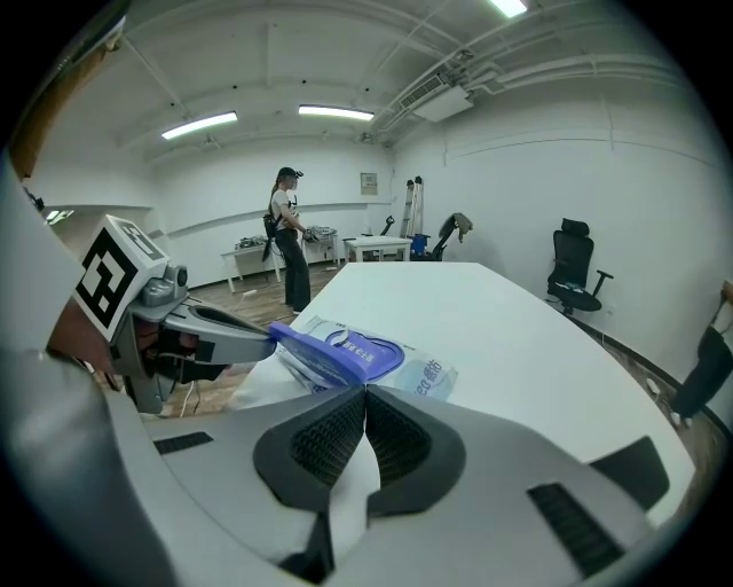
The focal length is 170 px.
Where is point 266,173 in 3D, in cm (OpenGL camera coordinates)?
(-215.1, 268.0, -295.3)

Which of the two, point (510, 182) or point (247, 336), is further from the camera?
point (510, 182)

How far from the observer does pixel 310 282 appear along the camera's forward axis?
10.027 ft

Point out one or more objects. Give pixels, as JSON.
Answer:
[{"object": "lid", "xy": [325, 353]}]

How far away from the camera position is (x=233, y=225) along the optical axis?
3.076m

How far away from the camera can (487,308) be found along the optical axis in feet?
1.154

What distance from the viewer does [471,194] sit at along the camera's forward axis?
2.324 metres

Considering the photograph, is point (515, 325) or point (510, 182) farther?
point (510, 182)

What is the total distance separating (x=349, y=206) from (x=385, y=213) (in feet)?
3.264

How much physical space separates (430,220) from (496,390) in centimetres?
381.4

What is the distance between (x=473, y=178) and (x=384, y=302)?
313.2cm

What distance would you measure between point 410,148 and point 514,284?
4359mm

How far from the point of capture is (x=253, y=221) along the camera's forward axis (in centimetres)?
325.1

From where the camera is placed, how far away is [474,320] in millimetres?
314

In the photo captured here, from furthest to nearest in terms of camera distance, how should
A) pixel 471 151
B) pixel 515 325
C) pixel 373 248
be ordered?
pixel 471 151
pixel 373 248
pixel 515 325

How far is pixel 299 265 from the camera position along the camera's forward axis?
1823 mm

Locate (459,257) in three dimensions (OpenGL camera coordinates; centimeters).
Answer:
(172.0, 73.0, -287.7)

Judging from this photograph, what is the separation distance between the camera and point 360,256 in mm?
1559
